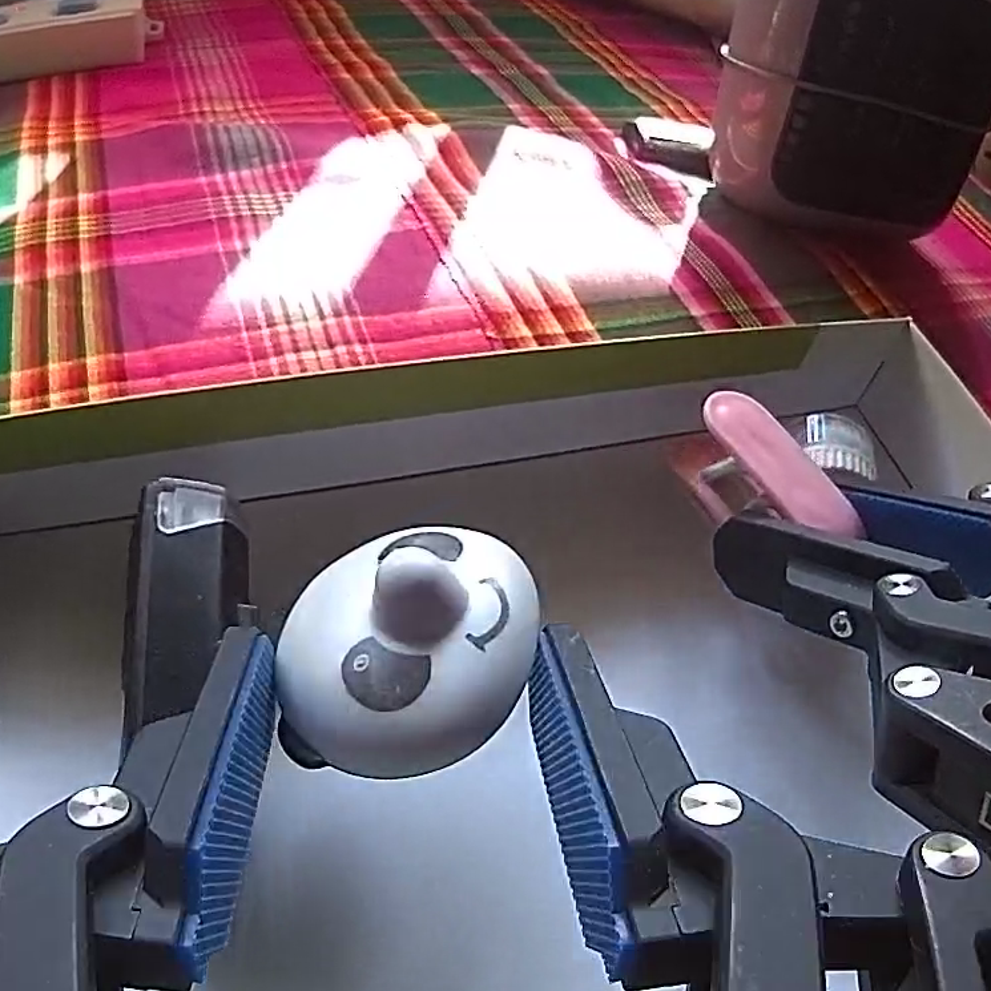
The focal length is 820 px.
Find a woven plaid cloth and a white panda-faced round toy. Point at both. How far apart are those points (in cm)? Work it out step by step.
Woven plaid cloth: at (382, 162), depth ≈ 27.4 cm
White panda-faced round toy: at (403, 655), depth ≈ 10.8 cm
Offset across the image ≈ 12.5 cm
Depth offset = 27.4 − 10.8 = 16.6 cm
Total distance = √(offset across the image² + depth offset²) = √(12.5² + 16.6²) = 20.8 cm
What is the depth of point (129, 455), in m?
0.152
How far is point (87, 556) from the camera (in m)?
0.159
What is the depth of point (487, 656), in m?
0.109
